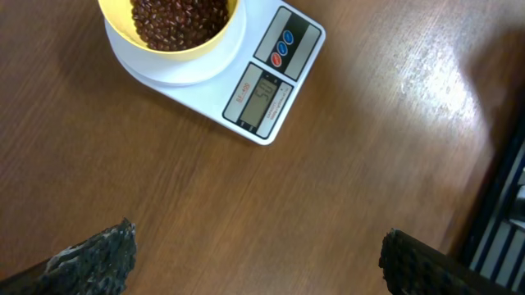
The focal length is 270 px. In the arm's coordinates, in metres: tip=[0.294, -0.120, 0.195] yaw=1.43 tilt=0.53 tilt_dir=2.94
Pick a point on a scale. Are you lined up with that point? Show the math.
Scale: pixel (238, 85)
Going straight down, the gripper lands at: (255, 191)
Error right in the image ≈ -0.019 m
Error up in the image ≈ 0.115 m
Image right, in the arm's axes = (cos(yaw), sin(yaw)) = (cos(1.43), sin(1.43)) = (0.140, 0.990)
Image up, in the arm's axes = (-sin(yaw), cos(yaw)) = (-0.990, 0.140)
Move = error right × image right + error up × image up = -0.019 × (0.140, 0.990) + 0.115 × (-0.990, 0.140) = (-0.117, -0.003) m
Target = tip + move = (0.294, -0.120) + (-0.117, -0.003) = (0.177, -0.123) m
Distance to move = √((-0.117)² + (-0.003)²) = 0.117 m
Lined up (within 0.02 m)? 0.117 ≥ 0.02, so no
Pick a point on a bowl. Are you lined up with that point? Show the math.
Bowl: pixel (120, 15)
Going straight down, the gripper lands at: (255, 191)
Error right in the image ≈ -0.123 m
Error up in the image ≈ 0.164 m
Image right, in the arm's axes = (cos(yaw), sin(yaw)) = (cos(1.43), sin(1.43)) = (0.140, 0.990)
Image up, in the arm's axes = (-sin(yaw), cos(yaw)) = (-0.990, 0.140)
Move = error right × image right + error up × image up = -0.123 × (0.140, 0.990) + 0.164 × (-0.990, 0.140) = (-0.180, -0.099) m
Target = tip + move = (0.294, -0.120) + (-0.180, -0.099) = (0.114, -0.219) m
Distance to move = √((-0.180)² + (-0.099)²) = 0.205 m
Lined up (within 0.02 m)? 0.205 ≥ 0.02, so no
